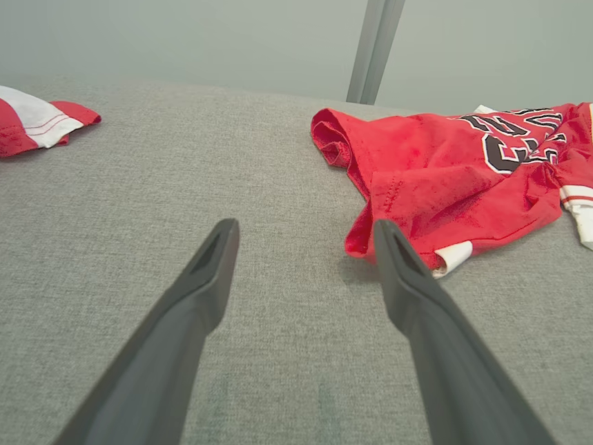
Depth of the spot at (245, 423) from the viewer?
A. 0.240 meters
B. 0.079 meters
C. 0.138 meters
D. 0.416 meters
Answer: C
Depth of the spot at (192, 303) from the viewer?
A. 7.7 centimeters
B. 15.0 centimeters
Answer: A
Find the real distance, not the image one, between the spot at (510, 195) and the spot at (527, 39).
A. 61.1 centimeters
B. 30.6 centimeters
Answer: A
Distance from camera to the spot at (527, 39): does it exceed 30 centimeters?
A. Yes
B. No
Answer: A
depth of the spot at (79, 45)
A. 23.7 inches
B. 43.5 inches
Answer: A
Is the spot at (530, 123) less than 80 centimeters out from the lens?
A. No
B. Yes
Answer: B
